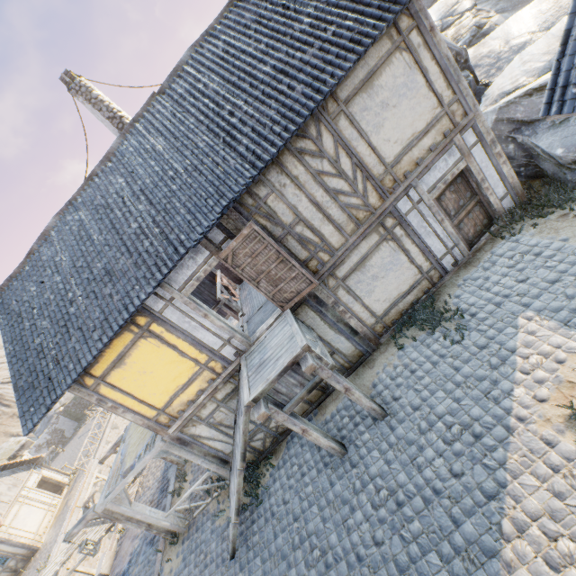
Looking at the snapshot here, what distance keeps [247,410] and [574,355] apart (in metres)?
6.16

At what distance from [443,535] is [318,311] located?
490 cm

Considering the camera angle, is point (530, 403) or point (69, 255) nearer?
point (530, 403)

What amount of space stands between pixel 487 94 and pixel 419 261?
18.8ft

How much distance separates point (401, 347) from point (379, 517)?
3.85 m

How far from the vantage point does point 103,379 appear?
719 centimetres

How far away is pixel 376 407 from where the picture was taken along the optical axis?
22.3 feet

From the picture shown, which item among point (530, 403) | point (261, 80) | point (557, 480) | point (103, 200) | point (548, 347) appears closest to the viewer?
point (557, 480)

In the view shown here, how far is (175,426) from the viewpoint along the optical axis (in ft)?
26.3

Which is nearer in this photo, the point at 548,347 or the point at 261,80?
the point at 548,347

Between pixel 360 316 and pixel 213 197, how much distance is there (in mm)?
4958

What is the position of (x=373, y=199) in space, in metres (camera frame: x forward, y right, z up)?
(7.04, 2.08, 2.17)

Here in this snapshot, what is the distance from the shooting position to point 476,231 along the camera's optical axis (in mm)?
8047

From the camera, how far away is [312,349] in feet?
19.5

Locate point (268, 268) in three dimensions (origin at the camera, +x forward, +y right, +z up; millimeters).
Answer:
(6785, -456, 456)

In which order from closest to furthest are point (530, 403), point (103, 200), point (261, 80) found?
point (530, 403)
point (261, 80)
point (103, 200)

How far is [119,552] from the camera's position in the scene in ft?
39.1

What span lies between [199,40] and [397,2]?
5.02 metres

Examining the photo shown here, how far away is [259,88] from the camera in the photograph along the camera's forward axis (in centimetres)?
623

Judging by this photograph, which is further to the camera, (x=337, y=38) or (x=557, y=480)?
(x=337, y=38)

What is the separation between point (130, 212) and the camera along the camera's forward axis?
7066mm

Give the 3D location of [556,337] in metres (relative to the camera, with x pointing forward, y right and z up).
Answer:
(5.45, 5.08, -0.94)

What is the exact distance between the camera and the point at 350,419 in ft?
25.2
